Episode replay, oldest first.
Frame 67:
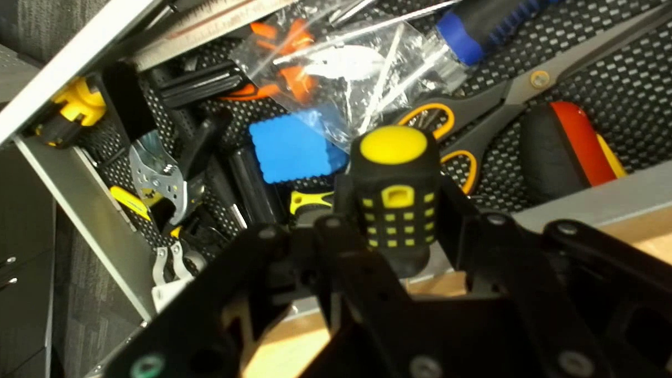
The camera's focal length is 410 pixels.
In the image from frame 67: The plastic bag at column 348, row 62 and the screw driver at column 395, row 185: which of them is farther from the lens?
the plastic bag
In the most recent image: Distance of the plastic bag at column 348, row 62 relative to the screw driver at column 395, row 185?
16.2 centimeters
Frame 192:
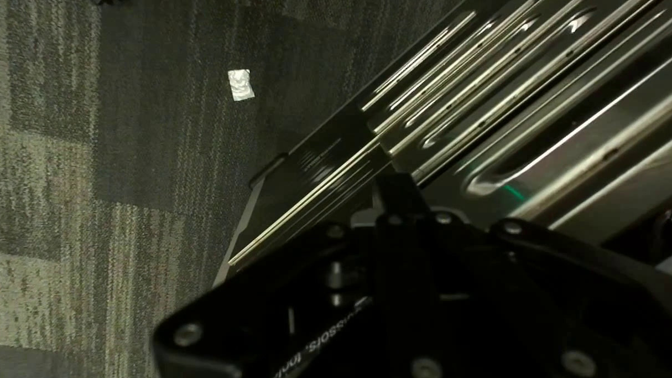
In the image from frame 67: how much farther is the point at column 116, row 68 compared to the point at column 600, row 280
20.2 centimeters
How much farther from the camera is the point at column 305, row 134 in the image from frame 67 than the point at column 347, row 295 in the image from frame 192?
15.9 centimeters
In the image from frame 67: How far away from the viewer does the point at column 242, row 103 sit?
31.3 centimeters
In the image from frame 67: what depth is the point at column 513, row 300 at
8.2 centimeters
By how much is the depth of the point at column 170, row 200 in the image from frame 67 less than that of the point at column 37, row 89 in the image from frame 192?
68.3 centimeters
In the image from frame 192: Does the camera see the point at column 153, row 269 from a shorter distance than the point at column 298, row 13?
no
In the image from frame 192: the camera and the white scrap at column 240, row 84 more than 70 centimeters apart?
yes
